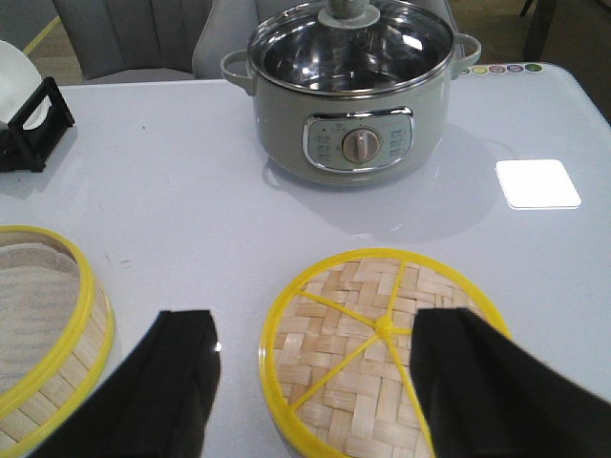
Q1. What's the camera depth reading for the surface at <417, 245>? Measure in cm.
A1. 52.0

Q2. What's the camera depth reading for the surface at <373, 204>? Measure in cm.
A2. 56.9

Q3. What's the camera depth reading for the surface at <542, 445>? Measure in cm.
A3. 7.0

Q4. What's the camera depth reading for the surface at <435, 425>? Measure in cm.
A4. 9.4

